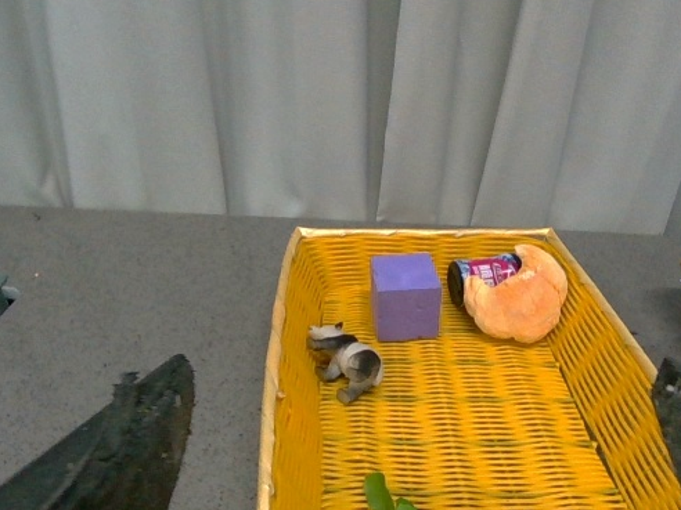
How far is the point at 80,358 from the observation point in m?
0.501

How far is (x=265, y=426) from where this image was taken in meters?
0.340

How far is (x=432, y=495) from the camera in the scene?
0.373 meters

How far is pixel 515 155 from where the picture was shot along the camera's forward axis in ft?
2.153

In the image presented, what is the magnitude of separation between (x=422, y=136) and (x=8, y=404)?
48.8cm

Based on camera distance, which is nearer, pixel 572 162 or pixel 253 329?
pixel 253 329

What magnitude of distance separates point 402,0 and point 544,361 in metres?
0.384

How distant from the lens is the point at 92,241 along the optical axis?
67.8 cm

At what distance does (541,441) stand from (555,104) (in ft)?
1.279

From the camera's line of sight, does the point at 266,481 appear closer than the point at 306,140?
Yes

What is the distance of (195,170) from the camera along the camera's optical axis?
0.704 metres

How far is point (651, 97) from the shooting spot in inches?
24.50

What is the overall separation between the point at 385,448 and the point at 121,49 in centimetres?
51.6

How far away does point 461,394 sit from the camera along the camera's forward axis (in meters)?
0.456

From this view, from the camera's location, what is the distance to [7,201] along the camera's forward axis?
750 millimetres

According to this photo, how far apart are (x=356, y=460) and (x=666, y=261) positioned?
1.616 ft

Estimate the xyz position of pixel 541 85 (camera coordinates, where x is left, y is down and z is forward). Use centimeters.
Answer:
(-22.4, -18.9, 60.8)

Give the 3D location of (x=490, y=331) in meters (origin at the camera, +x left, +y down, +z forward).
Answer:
(-0.137, 0.069, 0.495)

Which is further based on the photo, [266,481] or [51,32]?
[51,32]

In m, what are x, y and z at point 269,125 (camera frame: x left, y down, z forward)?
(0.086, -0.158, 0.686)

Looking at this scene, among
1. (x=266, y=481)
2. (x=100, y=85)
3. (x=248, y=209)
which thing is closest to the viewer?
(x=266, y=481)

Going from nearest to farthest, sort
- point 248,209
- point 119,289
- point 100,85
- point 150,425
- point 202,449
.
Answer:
point 150,425 → point 202,449 → point 119,289 → point 100,85 → point 248,209

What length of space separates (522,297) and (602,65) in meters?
0.316
